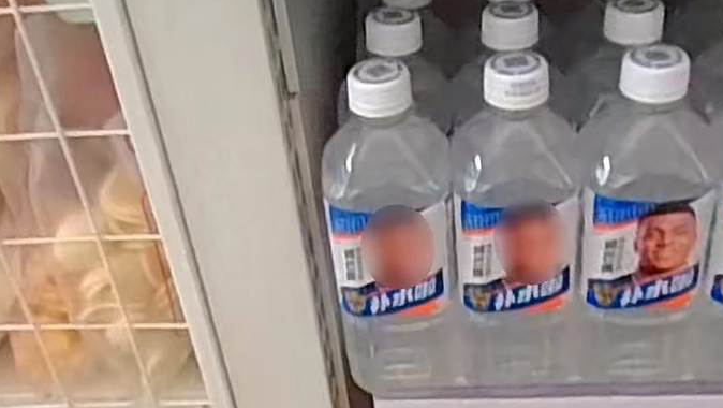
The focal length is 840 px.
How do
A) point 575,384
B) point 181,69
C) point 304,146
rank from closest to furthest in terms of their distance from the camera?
point 181,69 < point 304,146 < point 575,384

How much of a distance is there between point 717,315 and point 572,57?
7.57 inches

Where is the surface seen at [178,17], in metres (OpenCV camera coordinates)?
(-0.082, -0.084, 0.378)

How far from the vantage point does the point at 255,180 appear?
42.9cm

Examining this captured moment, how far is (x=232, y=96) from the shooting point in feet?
1.308

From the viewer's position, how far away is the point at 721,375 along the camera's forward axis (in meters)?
0.465

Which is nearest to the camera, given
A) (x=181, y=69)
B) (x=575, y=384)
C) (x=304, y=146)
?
(x=181, y=69)

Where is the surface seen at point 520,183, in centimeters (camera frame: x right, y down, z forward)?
(7.7, -1.0, 40.3)

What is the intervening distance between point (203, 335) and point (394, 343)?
111 mm

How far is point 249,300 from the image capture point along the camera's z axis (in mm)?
477

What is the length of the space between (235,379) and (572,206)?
0.233 metres

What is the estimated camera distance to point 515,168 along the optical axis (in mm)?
404

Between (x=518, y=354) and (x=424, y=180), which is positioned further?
(x=518, y=354)

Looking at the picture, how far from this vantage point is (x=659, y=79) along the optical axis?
1.251 feet

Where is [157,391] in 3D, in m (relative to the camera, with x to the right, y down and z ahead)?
(-0.129, 0.119, 0.537)

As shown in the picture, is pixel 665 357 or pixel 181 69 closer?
pixel 181 69

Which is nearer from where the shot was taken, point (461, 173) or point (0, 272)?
point (461, 173)

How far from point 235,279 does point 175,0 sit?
0.163 metres

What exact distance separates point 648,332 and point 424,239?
14.3cm

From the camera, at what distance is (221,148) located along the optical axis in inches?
16.44

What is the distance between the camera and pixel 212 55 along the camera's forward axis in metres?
0.387

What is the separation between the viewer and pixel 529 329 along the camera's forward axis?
1.495 feet

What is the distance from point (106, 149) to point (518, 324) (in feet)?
0.784
